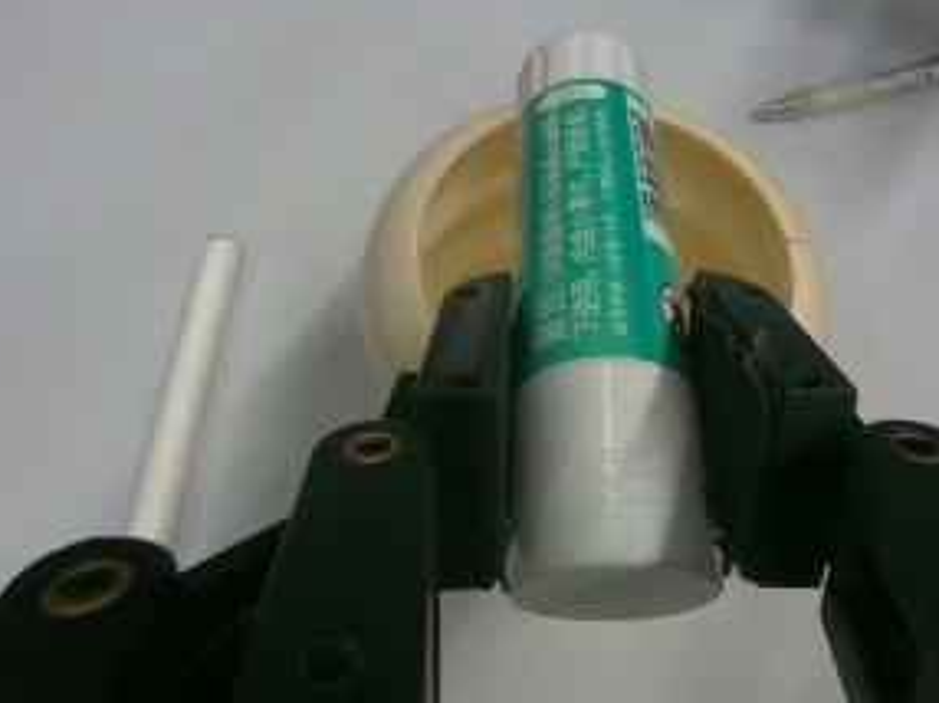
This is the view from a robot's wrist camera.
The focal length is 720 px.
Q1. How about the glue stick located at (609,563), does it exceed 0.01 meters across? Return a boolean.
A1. true

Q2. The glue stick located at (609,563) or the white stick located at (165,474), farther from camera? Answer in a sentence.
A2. Of the two, the glue stick located at (609,563) and the white stick located at (165,474), the farther is the white stick.

